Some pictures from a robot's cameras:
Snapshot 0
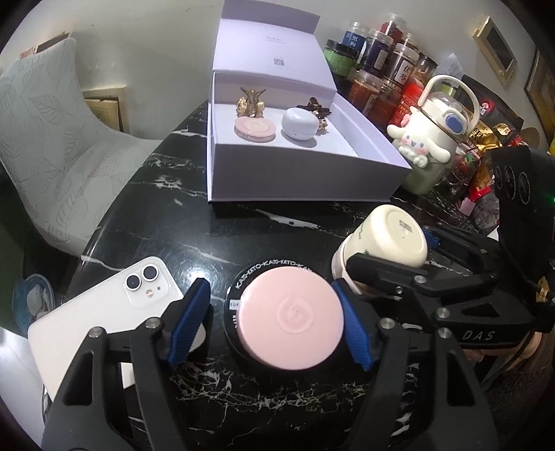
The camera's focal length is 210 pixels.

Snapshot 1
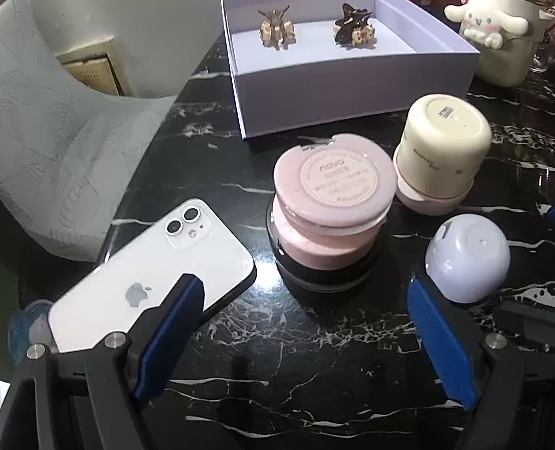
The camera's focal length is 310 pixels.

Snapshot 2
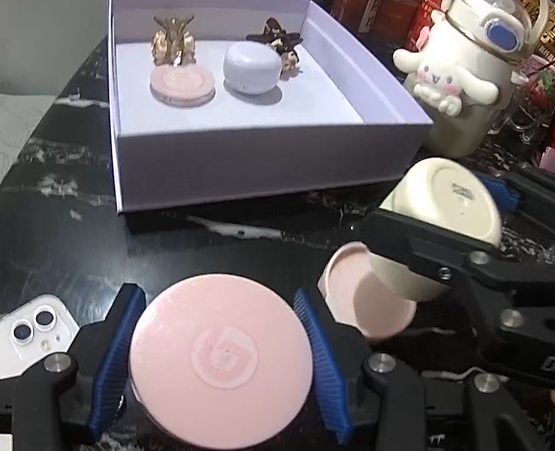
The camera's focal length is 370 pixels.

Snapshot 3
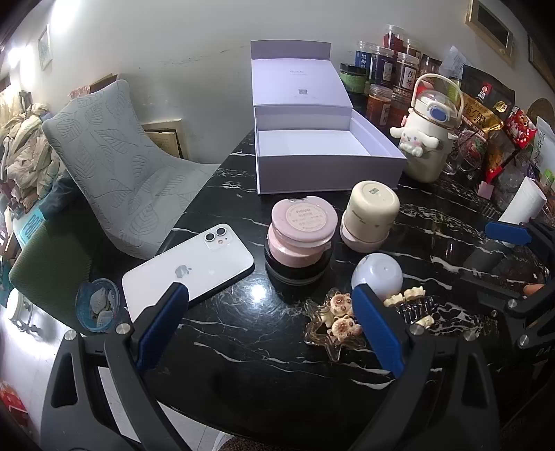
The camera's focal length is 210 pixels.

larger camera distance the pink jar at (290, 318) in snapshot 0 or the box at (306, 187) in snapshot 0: the box
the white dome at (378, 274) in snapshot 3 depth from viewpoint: 6.6 inches
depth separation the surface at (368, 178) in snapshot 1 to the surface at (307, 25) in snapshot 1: 8.5 inches
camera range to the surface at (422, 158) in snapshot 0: 8.5 inches
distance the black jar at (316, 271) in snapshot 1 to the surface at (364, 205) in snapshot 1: 1.6 inches
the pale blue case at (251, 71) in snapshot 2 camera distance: 11.1 inches
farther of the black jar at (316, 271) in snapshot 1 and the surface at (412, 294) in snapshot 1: the black jar at (316, 271) in snapshot 1
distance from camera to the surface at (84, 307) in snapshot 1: 6.6 inches
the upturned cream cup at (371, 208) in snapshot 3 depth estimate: 7.2 inches
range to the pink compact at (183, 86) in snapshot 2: 10.9 inches
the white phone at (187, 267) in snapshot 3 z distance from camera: 8.1 inches
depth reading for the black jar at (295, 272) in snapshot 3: 7.1 inches
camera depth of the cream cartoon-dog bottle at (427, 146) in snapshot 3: 9.7 inches
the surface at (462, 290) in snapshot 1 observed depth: 5.4 inches
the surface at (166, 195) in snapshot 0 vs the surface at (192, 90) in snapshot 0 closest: the surface at (166, 195) in snapshot 0
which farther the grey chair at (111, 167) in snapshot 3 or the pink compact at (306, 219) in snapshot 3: the grey chair
